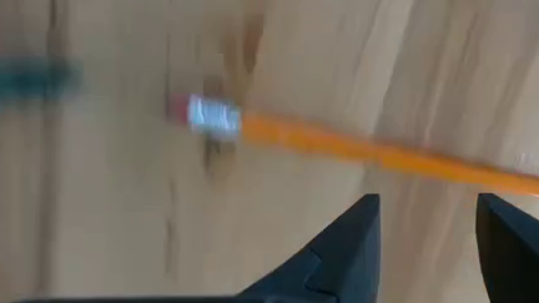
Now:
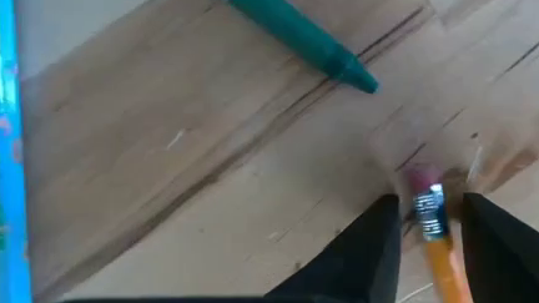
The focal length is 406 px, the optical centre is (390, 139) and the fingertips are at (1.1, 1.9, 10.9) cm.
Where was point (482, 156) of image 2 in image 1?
[221, 58]
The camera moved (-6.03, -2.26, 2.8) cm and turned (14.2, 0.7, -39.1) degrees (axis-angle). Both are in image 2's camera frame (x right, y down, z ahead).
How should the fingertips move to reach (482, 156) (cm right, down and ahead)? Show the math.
Same point in image 1: (221, 58)
Lens distortion: small
With the camera's turn undone = (221, 58) rotated by (-14.2, -0.7, 39.1) degrees = (277, 66)
Parallax in x = 277 - 482 = -205 px
Pixels from centre = 277 - 390 = -113 px
Depth = (focal length · move right - pixels from centre · move ahead) / parallax = (406 · (-6.03) - (-113) · 2.8) / (-205) = (-2448.18 - (-316.4)) / (-205) = -2131.78 / (-205) = 10.4 cm
Right of the camera = (x - centre x) · depth / focal length = (482 - 390) · 10.4 / 406 = 2.4 cm
Down from the camera = (y - centre y) · depth / focal length = (156 - 139) · 10.4 / 406 = 0.4 cm
Offset = (right, down, depth) - fingertips = (2.4, 0.4, 10.4) - (1.1, 1.9, 10.9) = (1.3, -1.5, -0.5) cm
If I closed now, would that point be between the fingertips? maybe
